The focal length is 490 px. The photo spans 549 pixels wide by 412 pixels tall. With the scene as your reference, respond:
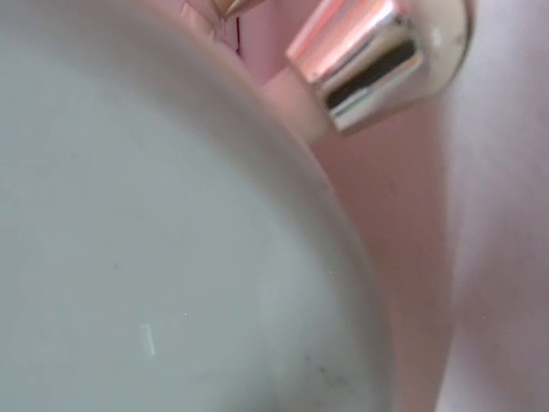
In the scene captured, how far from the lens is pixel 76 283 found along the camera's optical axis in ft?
0.23

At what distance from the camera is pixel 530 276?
0.09m

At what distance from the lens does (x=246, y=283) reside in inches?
3.06

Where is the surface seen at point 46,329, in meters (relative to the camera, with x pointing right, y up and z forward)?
(-0.036, -0.018, 0.073)

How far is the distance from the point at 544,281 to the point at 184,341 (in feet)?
0.20

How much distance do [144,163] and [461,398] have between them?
0.311 ft

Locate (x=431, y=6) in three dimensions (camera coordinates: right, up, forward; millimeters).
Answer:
(24, 29, 85)

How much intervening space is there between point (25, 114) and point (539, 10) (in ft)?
0.23

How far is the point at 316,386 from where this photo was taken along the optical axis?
0.09 m

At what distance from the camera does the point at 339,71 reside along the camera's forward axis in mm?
89

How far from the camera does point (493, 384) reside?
10.4 centimetres

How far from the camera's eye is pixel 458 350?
11.6 centimetres

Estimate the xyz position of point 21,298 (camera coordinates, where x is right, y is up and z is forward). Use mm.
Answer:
(-39, -13, 70)

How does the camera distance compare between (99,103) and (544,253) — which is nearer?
(99,103)

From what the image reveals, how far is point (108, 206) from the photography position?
68 millimetres

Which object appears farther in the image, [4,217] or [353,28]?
[353,28]

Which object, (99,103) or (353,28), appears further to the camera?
(353,28)

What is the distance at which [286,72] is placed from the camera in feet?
0.32

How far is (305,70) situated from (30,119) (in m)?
0.05

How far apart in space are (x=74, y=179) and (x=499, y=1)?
6.8 centimetres

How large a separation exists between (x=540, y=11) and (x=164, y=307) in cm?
6.7
